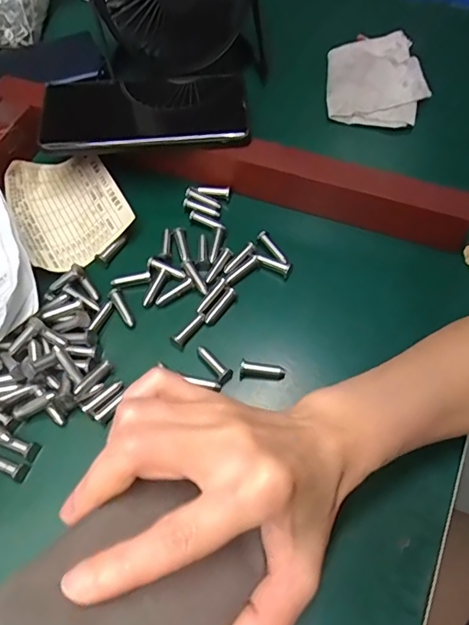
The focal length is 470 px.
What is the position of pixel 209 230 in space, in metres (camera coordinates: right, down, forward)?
(-0.019, -0.065, 0.375)

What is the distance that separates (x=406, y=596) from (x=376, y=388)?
0.387 feet

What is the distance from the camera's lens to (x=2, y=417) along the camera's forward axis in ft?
0.983

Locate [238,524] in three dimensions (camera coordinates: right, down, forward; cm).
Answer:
(0.1, 7.5, 16.6)

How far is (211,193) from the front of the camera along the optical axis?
0.387m

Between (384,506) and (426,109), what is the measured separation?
13.99 inches

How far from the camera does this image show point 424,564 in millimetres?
259

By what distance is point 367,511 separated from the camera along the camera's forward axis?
282 mm

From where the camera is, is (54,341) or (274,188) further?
(274,188)

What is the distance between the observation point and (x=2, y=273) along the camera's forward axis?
32.1 cm

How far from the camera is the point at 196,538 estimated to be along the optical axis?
0.162 m

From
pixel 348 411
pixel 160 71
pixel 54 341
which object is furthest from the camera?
pixel 160 71

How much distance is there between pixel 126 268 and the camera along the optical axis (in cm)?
35.6

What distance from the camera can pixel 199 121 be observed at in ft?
1.778

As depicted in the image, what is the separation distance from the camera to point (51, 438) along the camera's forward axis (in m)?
0.301

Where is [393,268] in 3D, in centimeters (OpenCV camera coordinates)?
(12.8, -3.5, 38.4)

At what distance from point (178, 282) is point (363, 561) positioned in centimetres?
22.0

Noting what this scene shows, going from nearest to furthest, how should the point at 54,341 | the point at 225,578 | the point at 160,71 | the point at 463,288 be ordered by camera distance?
1. the point at 225,578
2. the point at 54,341
3. the point at 463,288
4. the point at 160,71

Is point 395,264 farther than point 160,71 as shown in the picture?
No

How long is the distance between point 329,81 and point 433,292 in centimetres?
23.1

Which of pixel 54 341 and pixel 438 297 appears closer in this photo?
pixel 54 341

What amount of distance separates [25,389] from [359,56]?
0.420 meters

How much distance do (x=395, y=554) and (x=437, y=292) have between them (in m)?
0.205
